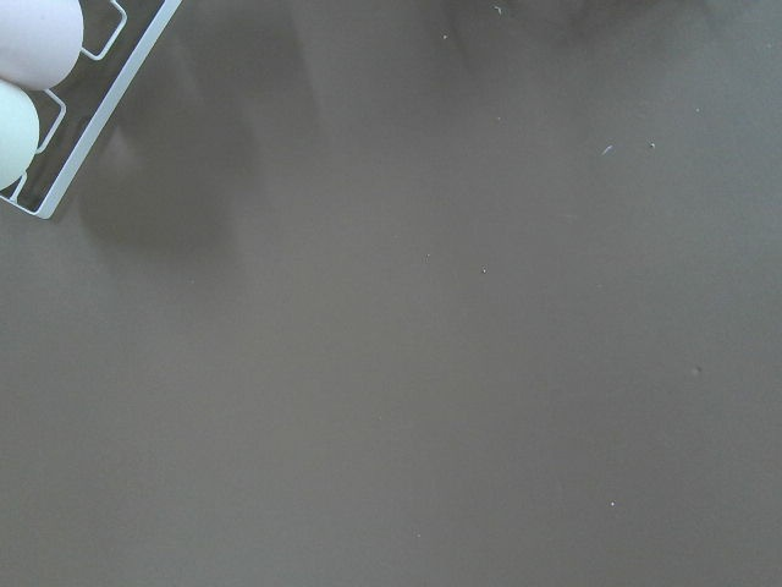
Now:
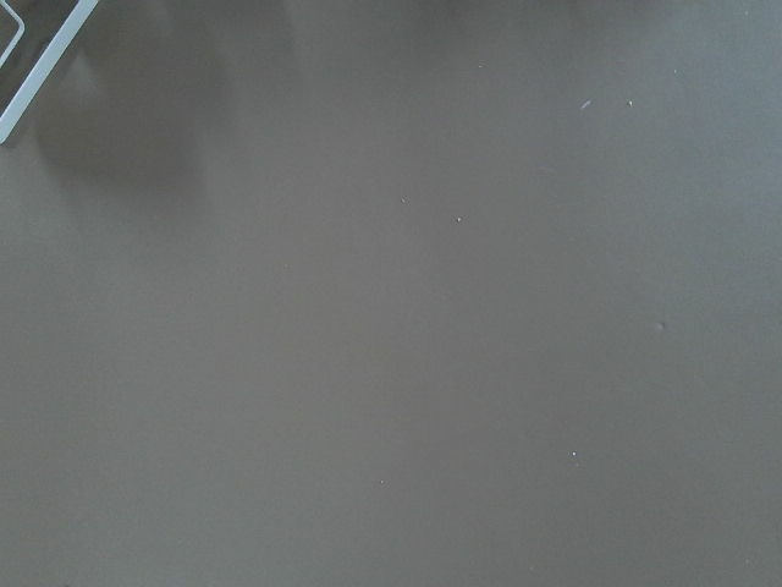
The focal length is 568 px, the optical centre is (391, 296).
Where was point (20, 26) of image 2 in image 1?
[61, 108]
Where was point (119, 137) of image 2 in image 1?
[155, 207]
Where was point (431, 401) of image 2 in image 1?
[464, 454]
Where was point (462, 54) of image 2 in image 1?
[480, 107]
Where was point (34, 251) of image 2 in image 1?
[80, 318]
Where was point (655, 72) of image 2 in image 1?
[677, 113]
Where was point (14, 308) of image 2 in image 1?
[63, 374]
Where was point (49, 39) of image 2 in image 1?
[88, 118]
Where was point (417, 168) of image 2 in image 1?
[440, 221]
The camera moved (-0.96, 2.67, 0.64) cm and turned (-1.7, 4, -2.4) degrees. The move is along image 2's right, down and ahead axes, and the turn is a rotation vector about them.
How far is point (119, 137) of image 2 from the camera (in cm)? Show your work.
Same point in image 1: (155, 207)
Lens distortion: small
Without the rotation = (155, 207) rotated by (1.7, -4, 2.4) degrees = (110, 175)
Disparity in y = 175 − 137 = 38 px
Pixels from centre = 175 − 296 = -121 px
Depth = (focal length × move down − pixels from centre × move ahead) / disparity = (568 × 2.67 − (-121) × 0.64) / 38 = (1516.56 − (-77.44)) / 38 = 1594 / 38 = 41.9 cm
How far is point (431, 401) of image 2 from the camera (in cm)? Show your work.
Same point in image 1: (464, 454)
Lens distortion: small
Without the rotation = (464, 454) rotated by (1.7, -4, 2.4) degrees = (417, 437)
Disparity in y = 437 − 401 = 36 px
Pixels from centre = 437 − 296 = 141 px
Depth = (focal length × move down − pixels from centre × move ahead) / disparity = (568 × 2.67 − 141 × 0.64) / 36 = (1516.56 − 90.24) / 36 = 1426.32 / 36 = 39.6 cm
